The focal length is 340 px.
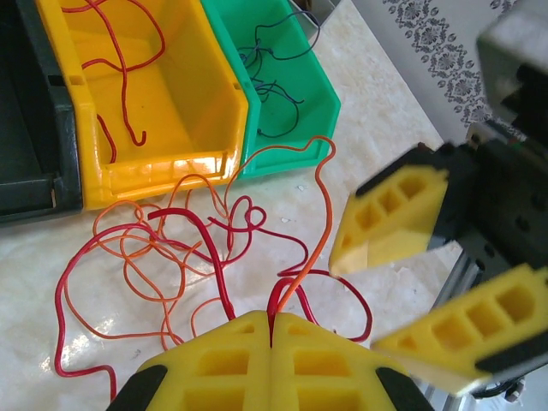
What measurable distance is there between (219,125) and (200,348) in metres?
0.224

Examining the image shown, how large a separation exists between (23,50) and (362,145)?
1.312 ft

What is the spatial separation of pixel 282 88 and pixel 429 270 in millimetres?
308

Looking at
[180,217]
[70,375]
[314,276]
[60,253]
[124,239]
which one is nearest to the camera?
[70,375]

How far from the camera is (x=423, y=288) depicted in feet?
1.410

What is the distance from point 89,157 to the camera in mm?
193

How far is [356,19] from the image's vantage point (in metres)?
0.657

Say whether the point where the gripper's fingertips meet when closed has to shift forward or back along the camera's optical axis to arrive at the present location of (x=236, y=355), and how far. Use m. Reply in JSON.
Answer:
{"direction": "back", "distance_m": 0.021}

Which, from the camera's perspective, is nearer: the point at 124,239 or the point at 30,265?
the point at 30,265

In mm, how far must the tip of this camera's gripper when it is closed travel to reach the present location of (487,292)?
79

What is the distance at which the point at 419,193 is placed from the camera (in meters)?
0.148

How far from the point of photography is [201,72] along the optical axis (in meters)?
0.275

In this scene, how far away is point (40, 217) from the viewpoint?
19.1 centimetres

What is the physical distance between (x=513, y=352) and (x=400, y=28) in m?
0.720

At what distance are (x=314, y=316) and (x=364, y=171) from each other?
0.745 feet

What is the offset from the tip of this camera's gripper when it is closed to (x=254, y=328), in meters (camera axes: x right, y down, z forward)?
(-0.004, -0.005, -0.012)

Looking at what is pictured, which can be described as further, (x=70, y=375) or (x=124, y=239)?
(x=124, y=239)

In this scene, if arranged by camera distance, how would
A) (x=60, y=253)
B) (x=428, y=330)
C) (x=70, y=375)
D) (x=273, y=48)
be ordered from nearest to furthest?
(x=428, y=330), (x=70, y=375), (x=60, y=253), (x=273, y=48)

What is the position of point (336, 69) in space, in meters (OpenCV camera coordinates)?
(0.108, -0.218, 0.527)

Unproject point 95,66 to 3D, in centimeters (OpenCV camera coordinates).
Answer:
(-14.5, -11.9, 28.0)

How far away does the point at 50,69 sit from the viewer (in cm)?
17.7

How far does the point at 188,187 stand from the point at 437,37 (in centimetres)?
62.2

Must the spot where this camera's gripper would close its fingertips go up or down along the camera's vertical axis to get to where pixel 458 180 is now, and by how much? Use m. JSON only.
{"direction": "up", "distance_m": 0.046}

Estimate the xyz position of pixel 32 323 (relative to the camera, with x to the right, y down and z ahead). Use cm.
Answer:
(-13.8, 6.7, 19.4)

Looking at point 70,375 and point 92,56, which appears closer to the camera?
point 70,375

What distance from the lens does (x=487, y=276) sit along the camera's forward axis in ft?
0.551

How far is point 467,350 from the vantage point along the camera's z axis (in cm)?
11.2
